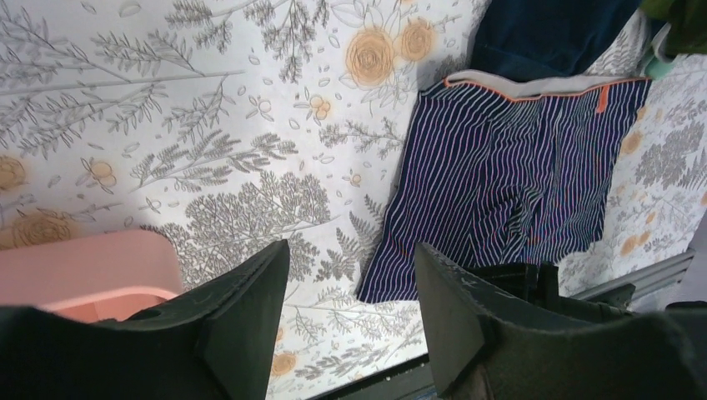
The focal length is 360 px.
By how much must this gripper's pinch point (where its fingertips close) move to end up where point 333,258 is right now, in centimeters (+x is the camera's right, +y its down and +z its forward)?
(-1.7, 3.0, 16.9)

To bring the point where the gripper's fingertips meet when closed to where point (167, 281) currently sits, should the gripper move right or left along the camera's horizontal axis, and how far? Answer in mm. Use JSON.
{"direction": "left", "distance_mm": 95}

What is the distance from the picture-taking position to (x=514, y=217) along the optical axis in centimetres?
39.4

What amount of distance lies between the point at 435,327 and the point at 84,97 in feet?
0.717

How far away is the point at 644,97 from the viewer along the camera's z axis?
40.4cm

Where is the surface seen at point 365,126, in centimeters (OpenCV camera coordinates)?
(0.8, -6.1, 28.1)

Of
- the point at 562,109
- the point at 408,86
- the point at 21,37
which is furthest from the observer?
the point at 562,109

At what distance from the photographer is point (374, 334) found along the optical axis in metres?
0.384

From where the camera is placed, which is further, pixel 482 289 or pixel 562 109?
pixel 562 109

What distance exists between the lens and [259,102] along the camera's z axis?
0.239m

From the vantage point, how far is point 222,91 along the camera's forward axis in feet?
0.743

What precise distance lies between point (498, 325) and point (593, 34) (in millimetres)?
289

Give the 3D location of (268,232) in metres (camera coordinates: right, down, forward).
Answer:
(-0.068, 0.022, 0.280)

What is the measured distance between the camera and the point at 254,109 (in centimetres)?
24.0

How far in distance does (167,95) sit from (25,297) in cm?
12.5

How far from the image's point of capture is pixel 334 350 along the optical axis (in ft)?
1.197

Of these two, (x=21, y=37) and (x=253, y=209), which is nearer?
(x=21, y=37)

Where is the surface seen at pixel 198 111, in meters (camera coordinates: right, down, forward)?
(-0.099, -0.058, 0.225)

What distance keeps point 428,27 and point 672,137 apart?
456 millimetres

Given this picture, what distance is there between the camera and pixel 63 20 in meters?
0.182

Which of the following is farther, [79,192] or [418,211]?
[418,211]

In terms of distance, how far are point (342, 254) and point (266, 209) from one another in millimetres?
85

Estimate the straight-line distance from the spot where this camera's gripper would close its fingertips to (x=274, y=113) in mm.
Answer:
137

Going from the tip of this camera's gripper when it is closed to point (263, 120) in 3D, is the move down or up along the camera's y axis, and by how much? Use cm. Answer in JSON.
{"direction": "up", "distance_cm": 7.6}

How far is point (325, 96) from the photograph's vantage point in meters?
0.257

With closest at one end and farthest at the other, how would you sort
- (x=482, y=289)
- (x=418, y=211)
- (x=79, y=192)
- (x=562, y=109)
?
1. (x=482, y=289)
2. (x=79, y=192)
3. (x=418, y=211)
4. (x=562, y=109)

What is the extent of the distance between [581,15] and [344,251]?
26.0cm
